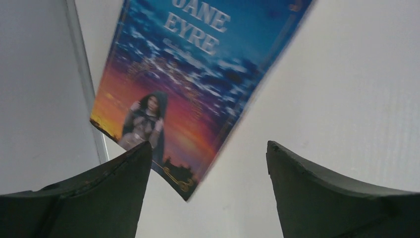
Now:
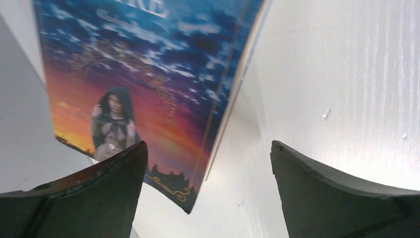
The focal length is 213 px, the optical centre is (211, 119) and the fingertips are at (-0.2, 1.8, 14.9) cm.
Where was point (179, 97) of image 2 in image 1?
[205, 108]
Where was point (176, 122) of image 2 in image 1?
[197, 125]
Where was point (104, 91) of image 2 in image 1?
[147, 93]
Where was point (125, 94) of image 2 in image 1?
[163, 98]
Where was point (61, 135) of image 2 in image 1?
[96, 119]
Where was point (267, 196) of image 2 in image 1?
[251, 200]
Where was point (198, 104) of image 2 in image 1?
[218, 115]
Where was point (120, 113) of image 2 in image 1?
[154, 111]
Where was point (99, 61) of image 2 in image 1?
[152, 71]
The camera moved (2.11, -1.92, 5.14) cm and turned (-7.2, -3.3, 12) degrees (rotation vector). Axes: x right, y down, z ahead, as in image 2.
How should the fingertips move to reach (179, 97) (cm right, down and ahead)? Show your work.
Same point in image 1: (205, 108)
Lens distortion: small
Corrected for the turn = (205, 108) rotated by (7.2, 3.3, -12) degrees = (212, 81)
Shift in x = 212 - 179 = 33 px
Pixels from centre = 212 - 211 = 1 px
Depth = (focal length × move right - pixels from centre × move ahead) / shift = (213 × 2.11 - 1 × 5.14) / 33 = (449.43 - 5.14) / 33 = 444.29 / 33 = 13.5 cm
Right of the camera = (x - centre x) × depth / focal length = (179 - 211) × 13.5 / 213 = -2.0 cm
Down from the camera = (y - centre y) × depth / focal length = (97 - 119) × 13.5 / 213 = -1.4 cm
From the fingertips = (right, down, depth) - fingertips = (-2.0, -1.4, 13.5) - (-0.2, 1.8, 14.9) = (-1.8, -3.2, -1.4) cm
Is that point where the fingertips would close? no
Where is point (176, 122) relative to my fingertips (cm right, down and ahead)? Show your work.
Same point in image 1: (197, 125)
Lens distortion: small
Corrected for the turn = (197, 125) rotated by (7.2, 3.3, -12) degrees = (208, 100)
Shift in x = 208 - 176 = 32 px
Pixels from centre = 208 - 211 = -3 px
Depth = (focal length × move right - pixels from centre × move ahead) / shift = (213 × 2.11 - (-3) × 5.14) / 32 = (449.43 - (-15.42)) / 32 = 464.85 / 32 = 14.5 cm
Right of the camera = (x - centre x) × depth / focal length = (176 - 211) × 14.5 / 213 = -2.4 cm
Down from the camera = (y - centre y) × depth / focal length = (122 - 119) × 14.5 / 213 = 0.2 cm
From the fingertips = (right, down, depth) - fingertips = (-2.4, 0.2, 14.5) - (-0.2, 1.8, 14.9) = (-2.2, -1.6, -0.4) cm
Is that point where the fingertips would close? maybe
